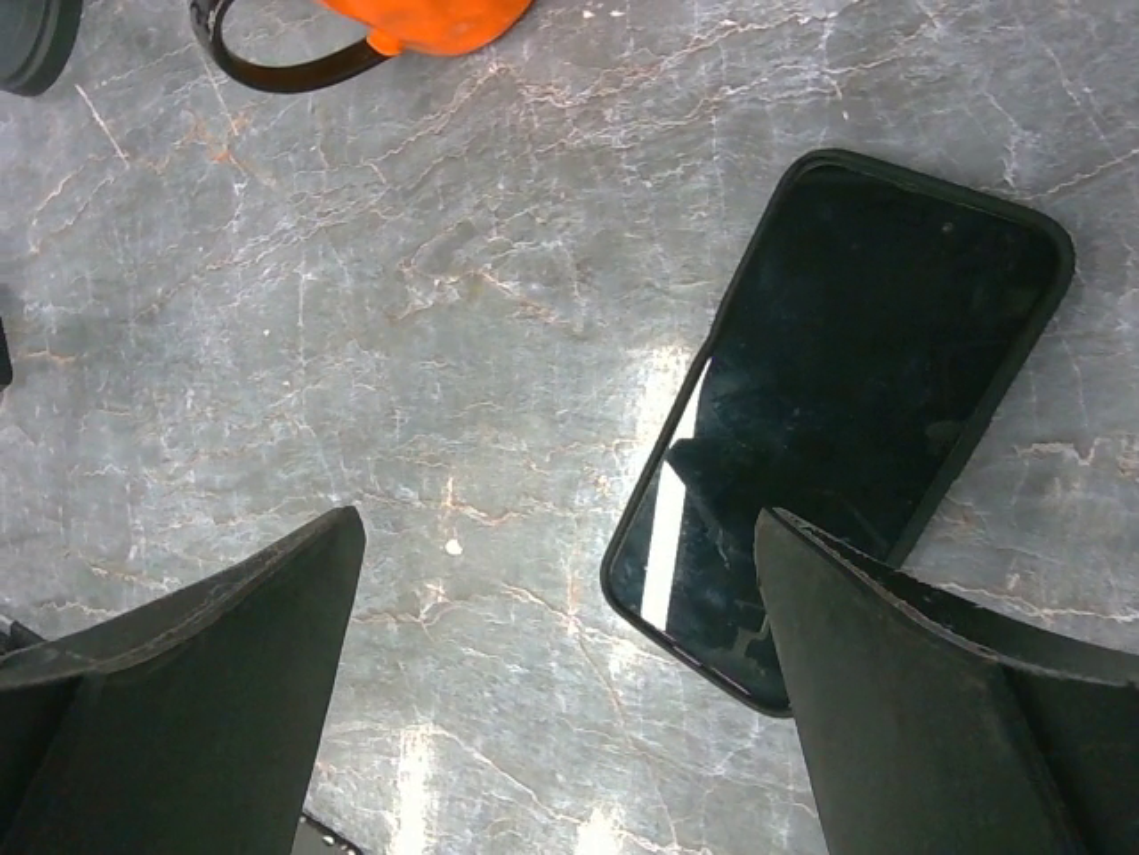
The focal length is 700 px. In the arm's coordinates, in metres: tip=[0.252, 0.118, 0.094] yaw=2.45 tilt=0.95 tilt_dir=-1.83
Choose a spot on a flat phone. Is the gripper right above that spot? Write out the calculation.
Flat phone: at (855, 392)
Where the gripper would land: (677, 491)
Offset right in the image ~ 0.050 m
Offset up in the image ~ 0.029 m
Image right, in the arm's axes = (cos(yaw), sin(yaw)) = (cos(2.45), sin(2.45)) = (-0.770, 0.638)
Image up, in the arm's axes = (-sin(yaw), cos(yaw)) = (-0.638, -0.770)
Move = offset right * image right + offset up * image up = 0.050 * (-0.770, 0.638) + 0.029 * (-0.638, -0.770) = (-0.057, 0.010) m
Target = tip + move = (0.252, 0.118) + (-0.057, 0.010) = (0.195, 0.128) m
Distance to move = sqrt((-0.057)**2 + 0.010**2) = 0.058 m
Lined up (within 0.02 m)? 0.058 >= 0.02, so no
